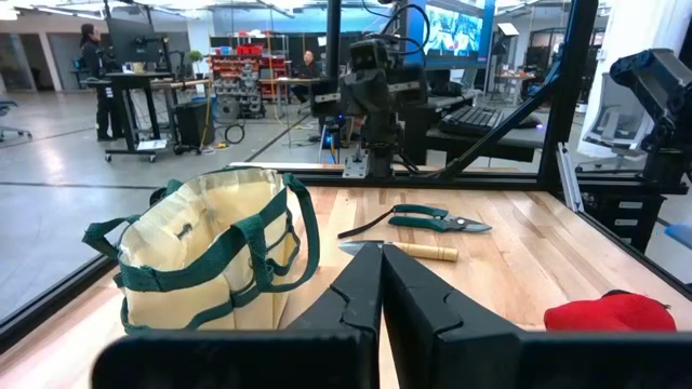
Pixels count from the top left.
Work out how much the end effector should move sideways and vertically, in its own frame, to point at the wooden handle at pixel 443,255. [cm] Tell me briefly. Move 12.3 cm to the right and 19.1 cm down.
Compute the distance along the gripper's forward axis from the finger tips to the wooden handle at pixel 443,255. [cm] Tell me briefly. 34.2 cm ahead.
